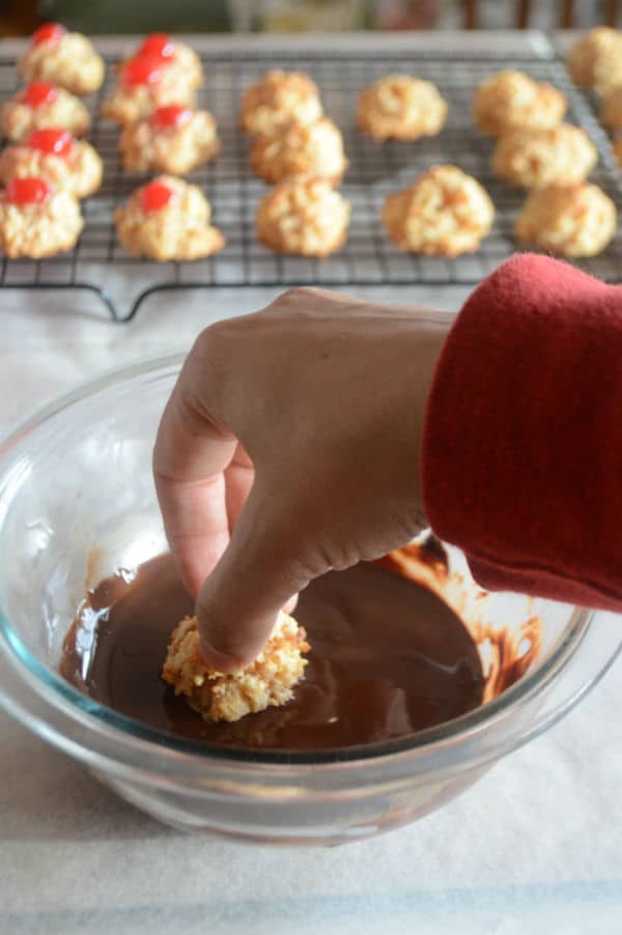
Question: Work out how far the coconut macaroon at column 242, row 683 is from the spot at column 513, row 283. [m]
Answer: Measured in 3D, the distance from the coconut macaroon at column 242, row 683 to the spot at column 513, row 283 is 0.151 meters.

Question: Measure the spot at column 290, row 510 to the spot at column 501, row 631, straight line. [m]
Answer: The estimated distance from the spot at column 501, row 631 to the spot at column 290, row 510 is 0.133 meters.

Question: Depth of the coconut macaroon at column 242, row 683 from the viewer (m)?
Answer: The camera depth at the coconut macaroon at column 242, row 683 is 0.451 meters.

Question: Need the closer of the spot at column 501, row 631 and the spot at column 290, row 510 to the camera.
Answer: From the camera's viewpoint, the closer of the spot at column 501, row 631 and the spot at column 290, row 510 is the spot at column 290, row 510.

